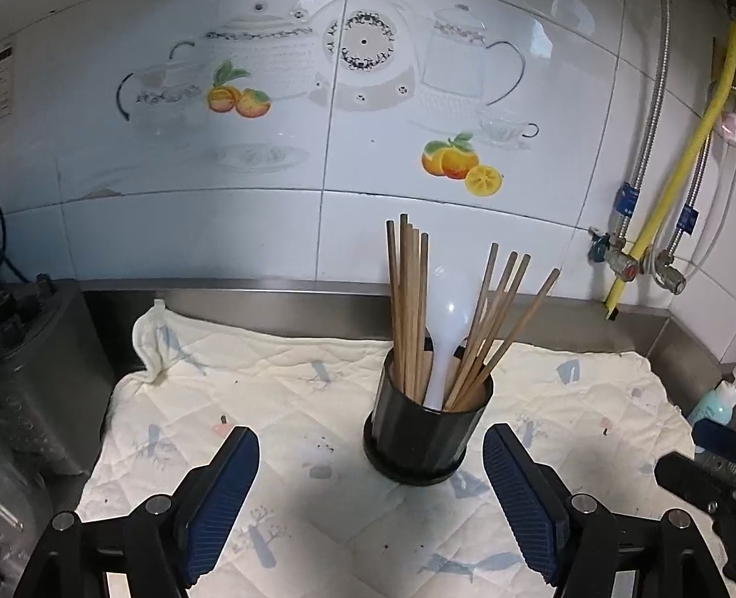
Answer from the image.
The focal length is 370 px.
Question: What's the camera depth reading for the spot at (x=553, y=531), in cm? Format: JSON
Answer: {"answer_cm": 6.2}

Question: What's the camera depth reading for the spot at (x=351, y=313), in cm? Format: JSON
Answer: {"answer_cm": 42.9}

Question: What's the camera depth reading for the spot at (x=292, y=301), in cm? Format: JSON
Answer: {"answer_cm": 41.0}

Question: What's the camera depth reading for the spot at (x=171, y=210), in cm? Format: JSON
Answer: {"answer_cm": 35.7}

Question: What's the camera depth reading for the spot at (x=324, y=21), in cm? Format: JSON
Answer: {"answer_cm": 27.7}

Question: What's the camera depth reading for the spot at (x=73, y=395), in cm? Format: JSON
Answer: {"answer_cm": 26.5}

